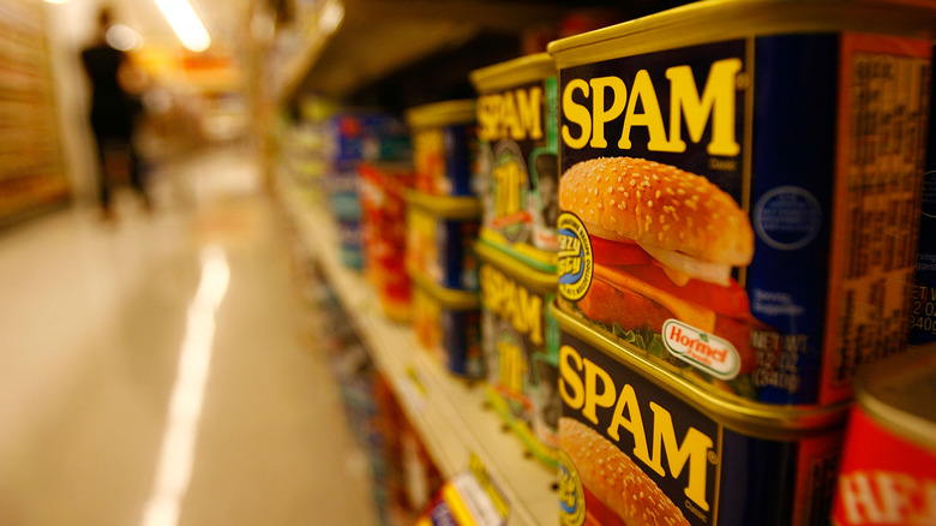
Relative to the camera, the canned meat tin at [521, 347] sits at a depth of 0.31 m.
